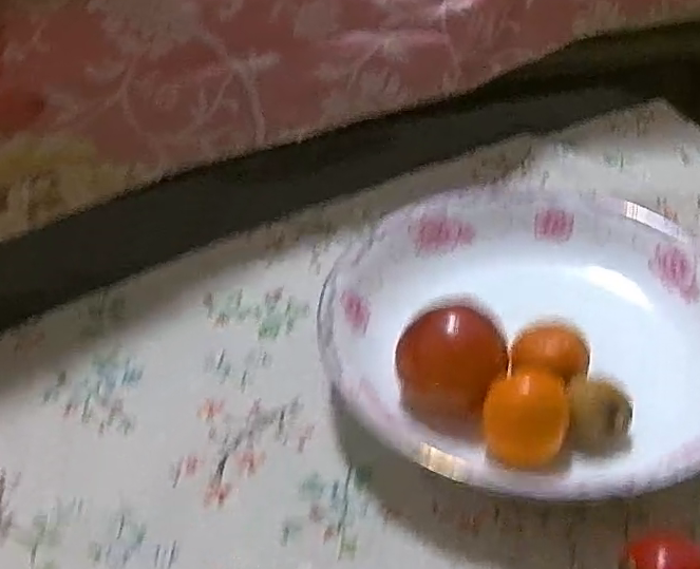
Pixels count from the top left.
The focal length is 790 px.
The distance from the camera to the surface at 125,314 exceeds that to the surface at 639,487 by 13.6 cm.
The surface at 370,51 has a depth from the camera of 38.2 cm.
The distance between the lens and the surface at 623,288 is 34.7 cm.
